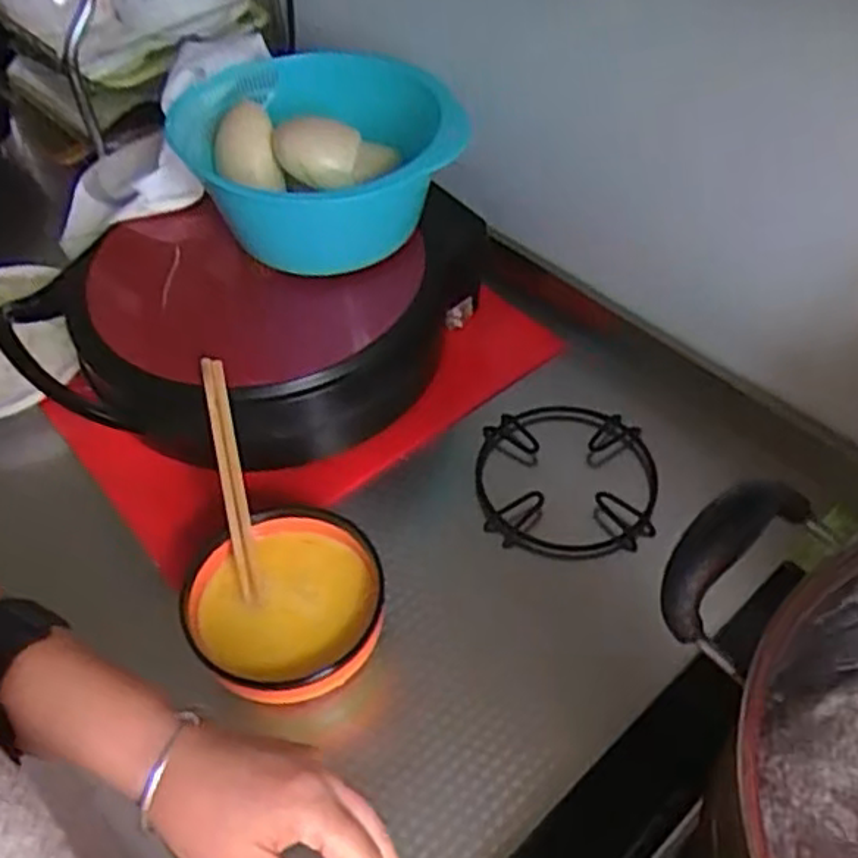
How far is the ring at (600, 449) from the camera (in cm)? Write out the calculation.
Edges: (474, 482), (659, 482)
Physical size: about 15.5 cm
Size in the image = 659 - 474 = 185 px
Focal length: about 860 px
Depth = focal length * physical size / size in the image = 860 * 15.5 / 185 = 72.1 cm
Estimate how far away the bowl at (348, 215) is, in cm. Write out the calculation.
Edges: (164, 137), (470, 137)
Physical size: about 26.0 cm
Size in the image = 470 - 164 = 306 px
Depth = focal length * physical size / size in the image = 860 * 26.0 / 306 = 73.1 cm
